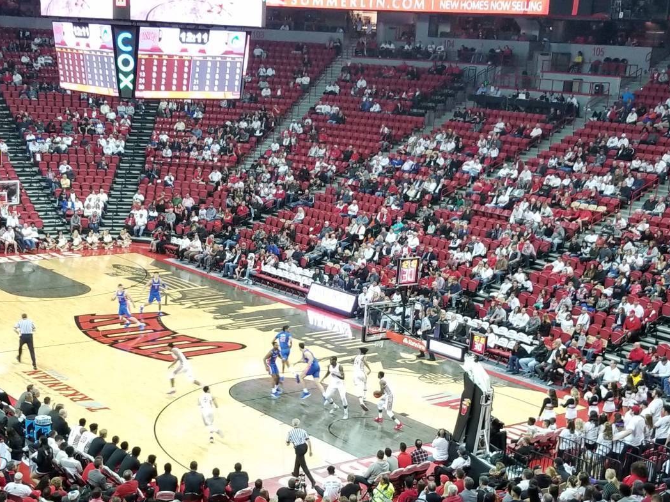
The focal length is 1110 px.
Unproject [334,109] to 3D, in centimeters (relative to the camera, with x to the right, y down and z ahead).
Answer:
(-6, -562, 4579)

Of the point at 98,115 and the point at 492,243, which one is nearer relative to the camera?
the point at 492,243

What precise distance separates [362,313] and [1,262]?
1314 centimetres

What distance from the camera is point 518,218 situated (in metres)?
33.6

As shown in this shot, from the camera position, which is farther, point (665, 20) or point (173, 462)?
point (665, 20)

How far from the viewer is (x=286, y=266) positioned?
36.1 meters

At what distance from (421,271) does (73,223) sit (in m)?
15.1

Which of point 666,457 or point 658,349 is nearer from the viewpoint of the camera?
point 666,457

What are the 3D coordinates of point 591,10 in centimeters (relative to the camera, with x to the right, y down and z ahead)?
(900, -836, 4066)

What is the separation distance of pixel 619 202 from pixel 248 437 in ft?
52.6

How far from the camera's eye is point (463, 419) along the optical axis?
2007 centimetres

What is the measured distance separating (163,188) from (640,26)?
60.9ft

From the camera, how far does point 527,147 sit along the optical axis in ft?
126

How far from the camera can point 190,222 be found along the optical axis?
133ft

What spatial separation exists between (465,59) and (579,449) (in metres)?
29.4

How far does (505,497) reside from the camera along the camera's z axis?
1530 cm

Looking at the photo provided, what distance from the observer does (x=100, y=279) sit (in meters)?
35.4

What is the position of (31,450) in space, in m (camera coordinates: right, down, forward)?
(-5.18, 3.40, 18.61)

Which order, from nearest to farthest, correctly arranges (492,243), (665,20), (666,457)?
1. (666,457)
2. (492,243)
3. (665,20)

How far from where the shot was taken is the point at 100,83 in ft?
91.2

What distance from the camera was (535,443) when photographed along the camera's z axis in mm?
20007

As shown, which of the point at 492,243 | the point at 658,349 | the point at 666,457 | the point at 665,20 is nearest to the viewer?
the point at 666,457

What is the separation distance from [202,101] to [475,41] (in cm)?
1171
